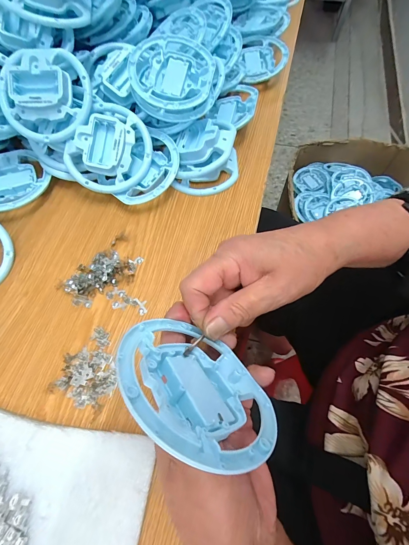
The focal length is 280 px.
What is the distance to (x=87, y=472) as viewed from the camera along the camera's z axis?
8.81 inches

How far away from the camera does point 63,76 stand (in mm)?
313

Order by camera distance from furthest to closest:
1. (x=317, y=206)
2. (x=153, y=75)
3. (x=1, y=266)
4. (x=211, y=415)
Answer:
1. (x=317, y=206)
2. (x=153, y=75)
3. (x=1, y=266)
4. (x=211, y=415)

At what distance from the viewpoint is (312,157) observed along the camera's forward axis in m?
0.89

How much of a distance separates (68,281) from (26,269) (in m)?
0.05

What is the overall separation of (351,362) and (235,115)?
0.36 metres

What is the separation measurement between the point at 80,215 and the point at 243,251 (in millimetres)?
242

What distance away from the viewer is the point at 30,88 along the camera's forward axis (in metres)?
0.31

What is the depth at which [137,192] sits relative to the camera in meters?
0.35

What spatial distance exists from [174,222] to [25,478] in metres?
0.27

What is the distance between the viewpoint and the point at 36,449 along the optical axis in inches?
9.20

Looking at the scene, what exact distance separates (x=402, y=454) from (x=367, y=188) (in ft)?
2.45

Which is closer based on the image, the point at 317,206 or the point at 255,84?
the point at 255,84

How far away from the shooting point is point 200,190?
363mm

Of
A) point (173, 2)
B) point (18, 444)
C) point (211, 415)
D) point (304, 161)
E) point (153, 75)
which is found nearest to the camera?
point (211, 415)

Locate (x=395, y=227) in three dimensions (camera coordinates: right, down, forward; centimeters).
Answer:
(15.8, -3.7, 23.5)

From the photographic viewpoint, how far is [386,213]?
0.782 ft

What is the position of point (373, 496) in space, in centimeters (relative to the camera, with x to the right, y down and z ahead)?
(12.5, 16.7, 21.1)

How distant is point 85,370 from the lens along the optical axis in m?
0.26

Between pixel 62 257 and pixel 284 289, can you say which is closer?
pixel 284 289

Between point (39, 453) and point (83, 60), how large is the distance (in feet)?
1.44

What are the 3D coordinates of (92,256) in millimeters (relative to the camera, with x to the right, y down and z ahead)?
(-128, -18, 326)

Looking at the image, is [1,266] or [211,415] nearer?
[211,415]
